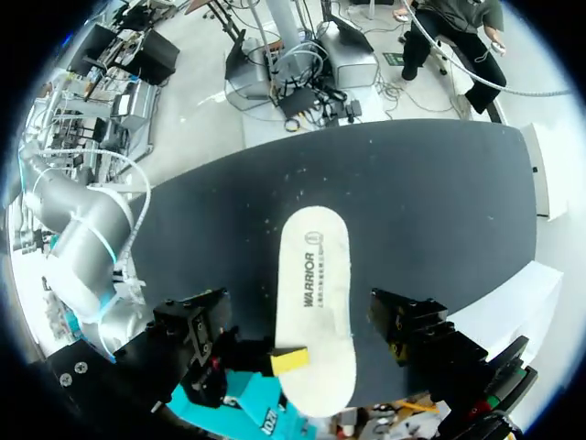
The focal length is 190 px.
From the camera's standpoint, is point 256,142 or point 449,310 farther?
point 256,142

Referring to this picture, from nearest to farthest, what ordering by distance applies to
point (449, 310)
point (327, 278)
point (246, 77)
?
point (327, 278) → point (449, 310) → point (246, 77)

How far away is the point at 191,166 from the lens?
1.162 metres

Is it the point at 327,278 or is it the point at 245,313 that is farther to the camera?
the point at 245,313

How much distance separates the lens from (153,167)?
124.6cm

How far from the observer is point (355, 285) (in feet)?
1.032

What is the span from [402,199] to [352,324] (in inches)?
9.61

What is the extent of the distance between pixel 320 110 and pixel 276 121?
0.251 meters

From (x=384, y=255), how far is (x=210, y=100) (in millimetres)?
1494

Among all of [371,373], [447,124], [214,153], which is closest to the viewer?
[447,124]

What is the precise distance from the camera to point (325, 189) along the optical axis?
0.309 meters

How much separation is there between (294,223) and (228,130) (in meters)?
1.179

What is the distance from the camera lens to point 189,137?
1.158 metres

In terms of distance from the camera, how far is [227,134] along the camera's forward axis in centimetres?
109.4

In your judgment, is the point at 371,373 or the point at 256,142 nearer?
the point at 371,373

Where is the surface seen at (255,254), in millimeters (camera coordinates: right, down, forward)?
(-78, 53, 342)

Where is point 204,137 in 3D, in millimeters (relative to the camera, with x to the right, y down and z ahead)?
(-646, -601, 1132)

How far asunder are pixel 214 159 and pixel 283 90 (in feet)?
1.985

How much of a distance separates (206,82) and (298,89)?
34.05 inches

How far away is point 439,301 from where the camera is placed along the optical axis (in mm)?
286

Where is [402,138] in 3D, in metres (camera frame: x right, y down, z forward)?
(0.180, -0.148, 0.276)

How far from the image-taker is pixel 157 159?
48.43 inches

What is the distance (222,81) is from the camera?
3.551ft
